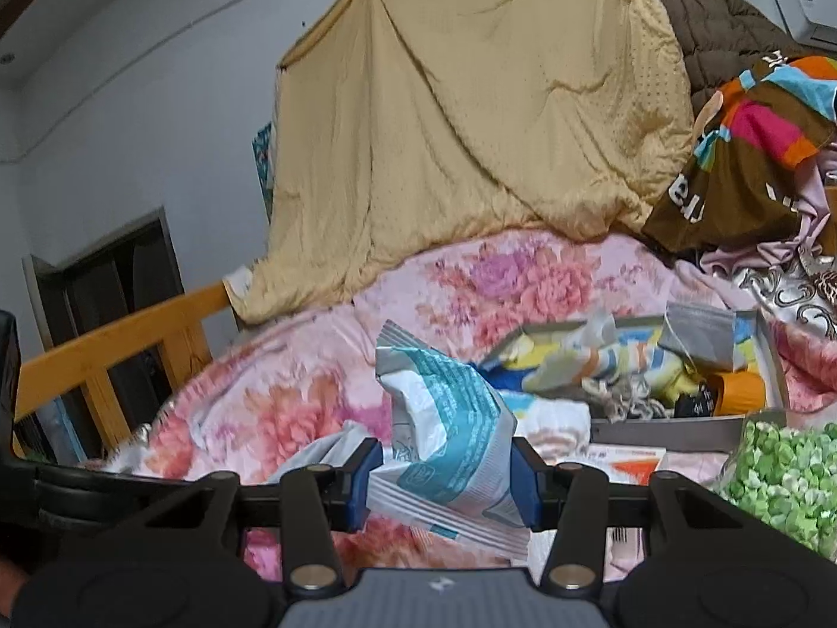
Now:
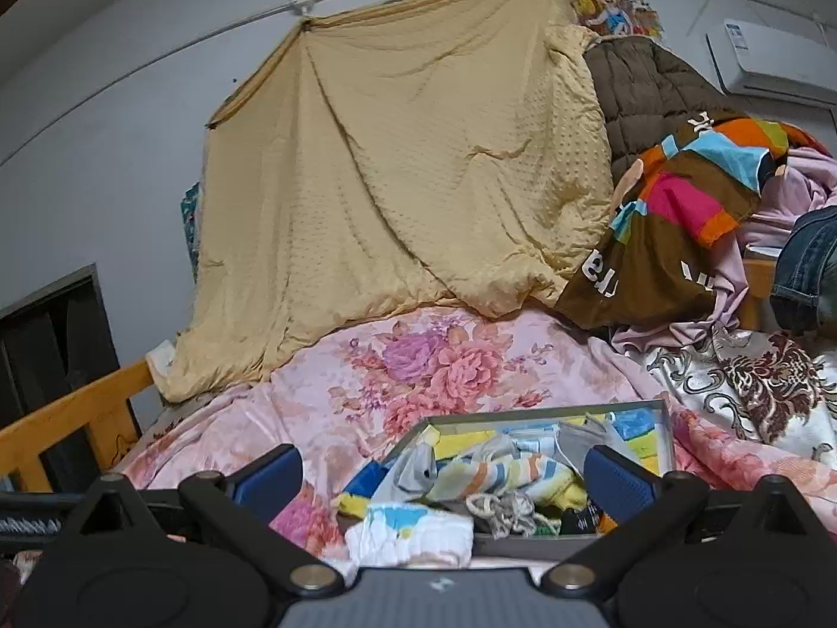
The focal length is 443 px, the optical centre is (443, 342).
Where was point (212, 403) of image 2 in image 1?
[294, 319]
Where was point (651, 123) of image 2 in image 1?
[726, 59]
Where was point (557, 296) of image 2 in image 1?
[643, 219]
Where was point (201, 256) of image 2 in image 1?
[276, 190]
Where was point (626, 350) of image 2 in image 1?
[714, 271]
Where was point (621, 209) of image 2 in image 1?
[703, 137]
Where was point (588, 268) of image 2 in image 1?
[674, 192]
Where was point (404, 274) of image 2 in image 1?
[488, 198]
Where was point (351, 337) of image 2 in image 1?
[437, 258]
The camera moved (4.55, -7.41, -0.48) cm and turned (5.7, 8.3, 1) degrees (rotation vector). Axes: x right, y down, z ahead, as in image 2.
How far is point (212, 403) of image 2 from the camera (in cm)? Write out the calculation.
Same point in image 1: (294, 319)
Lens distortion: too large to triangulate
Depth by eye: about 70.7 cm
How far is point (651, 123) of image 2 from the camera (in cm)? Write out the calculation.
Same point in image 1: (726, 59)
Lens distortion: too large to triangulate
Depth by eye: about 79.6 cm
